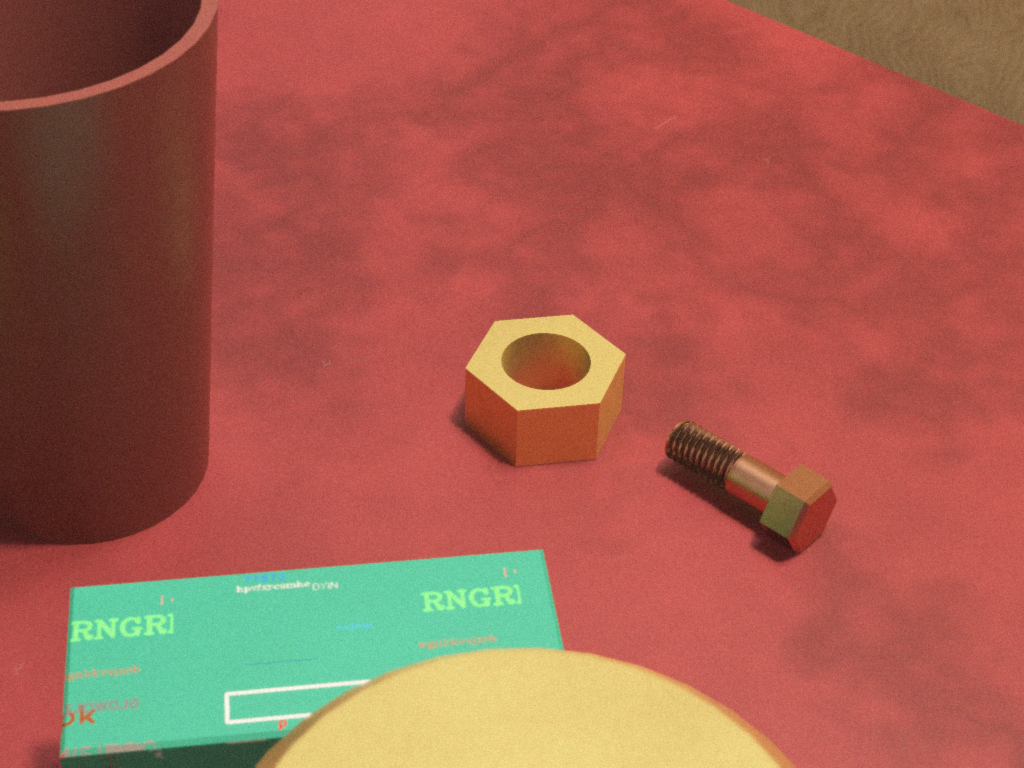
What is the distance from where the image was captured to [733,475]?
398 millimetres

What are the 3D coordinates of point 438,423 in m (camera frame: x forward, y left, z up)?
(0.425, 0.017, -0.009)

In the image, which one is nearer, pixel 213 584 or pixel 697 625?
pixel 213 584

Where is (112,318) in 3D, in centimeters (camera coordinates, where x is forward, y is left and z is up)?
(35.1, 7.6, 1.3)

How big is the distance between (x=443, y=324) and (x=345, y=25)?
0.152 m

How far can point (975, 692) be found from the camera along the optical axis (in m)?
0.367

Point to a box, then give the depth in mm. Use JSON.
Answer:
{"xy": [273, 650], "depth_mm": 310}

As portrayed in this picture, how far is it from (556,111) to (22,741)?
255mm

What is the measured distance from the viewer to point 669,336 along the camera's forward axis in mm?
452

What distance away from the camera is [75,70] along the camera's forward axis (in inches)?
15.06

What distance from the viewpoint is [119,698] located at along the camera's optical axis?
0.990ft

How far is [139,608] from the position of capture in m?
0.317

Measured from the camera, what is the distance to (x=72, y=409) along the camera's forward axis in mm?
363

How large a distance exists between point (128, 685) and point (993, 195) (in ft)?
0.973

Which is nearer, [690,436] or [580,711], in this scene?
[580,711]

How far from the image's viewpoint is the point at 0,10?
0.373 m

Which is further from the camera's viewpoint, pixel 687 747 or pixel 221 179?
pixel 221 179

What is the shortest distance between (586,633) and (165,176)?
0.125 meters
